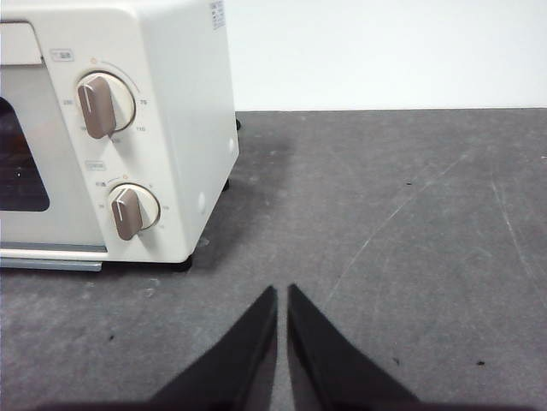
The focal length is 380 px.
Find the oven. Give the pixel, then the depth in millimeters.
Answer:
[163, 112], 242 millimeters

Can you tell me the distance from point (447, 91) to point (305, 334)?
2.247ft

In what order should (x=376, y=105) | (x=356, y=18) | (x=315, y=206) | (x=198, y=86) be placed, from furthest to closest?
(x=376, y=105) → (x=356, y=18) → (x=315, y=206) → (x=198, y=86)

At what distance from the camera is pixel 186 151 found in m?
0.28

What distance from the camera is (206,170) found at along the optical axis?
0.33m

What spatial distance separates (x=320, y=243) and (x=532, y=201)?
0.24 meters

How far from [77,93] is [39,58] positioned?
27 millimetres

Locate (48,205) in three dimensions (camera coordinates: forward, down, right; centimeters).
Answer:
(28.8, 0.1, -17.2)

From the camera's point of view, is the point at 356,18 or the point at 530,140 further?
the point at 356,18

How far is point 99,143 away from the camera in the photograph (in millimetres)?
252

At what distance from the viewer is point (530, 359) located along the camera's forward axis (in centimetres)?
24.6

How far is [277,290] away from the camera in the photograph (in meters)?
0.31

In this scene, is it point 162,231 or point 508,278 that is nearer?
point 162,231

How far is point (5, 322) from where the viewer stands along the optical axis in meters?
0.29

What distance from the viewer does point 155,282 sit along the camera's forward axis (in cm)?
32.0

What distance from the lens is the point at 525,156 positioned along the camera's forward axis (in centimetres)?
50.8

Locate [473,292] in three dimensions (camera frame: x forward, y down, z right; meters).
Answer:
(0.299, 0.068, 0.149)

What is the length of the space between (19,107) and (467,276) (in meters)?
0.35
